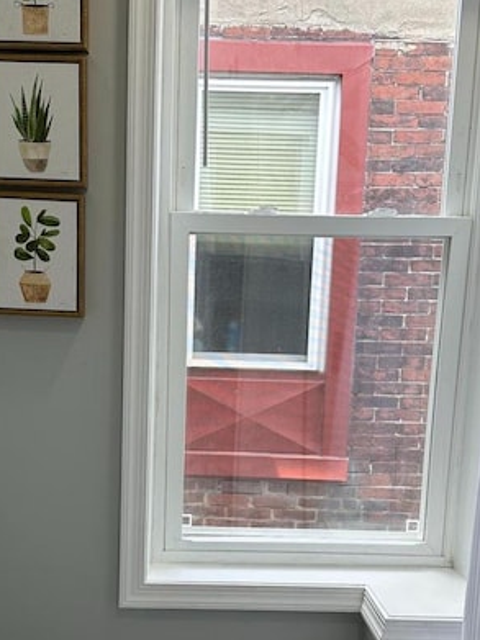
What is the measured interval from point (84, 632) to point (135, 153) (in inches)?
39.6

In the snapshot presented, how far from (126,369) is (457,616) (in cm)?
82

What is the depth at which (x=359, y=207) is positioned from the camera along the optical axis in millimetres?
2162

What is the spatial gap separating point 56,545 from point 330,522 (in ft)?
2.06

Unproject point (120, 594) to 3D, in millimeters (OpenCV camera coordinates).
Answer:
(-255, 585, 2016)

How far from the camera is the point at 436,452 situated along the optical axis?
2.19m

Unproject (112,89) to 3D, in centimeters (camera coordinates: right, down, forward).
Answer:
(-25, -44, 197)

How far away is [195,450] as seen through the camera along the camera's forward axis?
2179 millimetres

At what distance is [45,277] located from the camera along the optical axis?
1.96 meters

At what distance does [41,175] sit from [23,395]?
0.44 meters

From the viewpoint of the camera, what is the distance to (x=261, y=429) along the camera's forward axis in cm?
218

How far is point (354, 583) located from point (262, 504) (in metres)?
0.28

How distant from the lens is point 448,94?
2.17 meters

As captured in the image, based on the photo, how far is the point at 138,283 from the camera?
1.99m

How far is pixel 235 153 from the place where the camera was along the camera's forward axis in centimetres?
214

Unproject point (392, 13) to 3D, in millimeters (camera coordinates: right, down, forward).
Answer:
(311, -621, 2144)

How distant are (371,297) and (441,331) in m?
0.17

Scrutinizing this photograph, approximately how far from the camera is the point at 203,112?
2.12 meters
